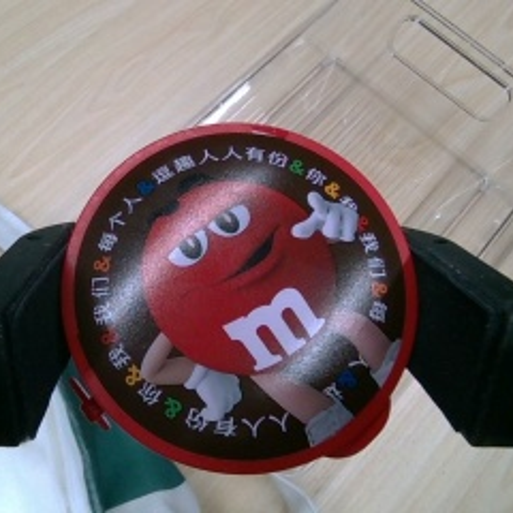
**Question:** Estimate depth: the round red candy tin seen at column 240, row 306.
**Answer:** Roughly 83 millimetres from the viewpoint.

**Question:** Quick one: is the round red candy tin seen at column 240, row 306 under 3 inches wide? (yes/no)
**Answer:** yes

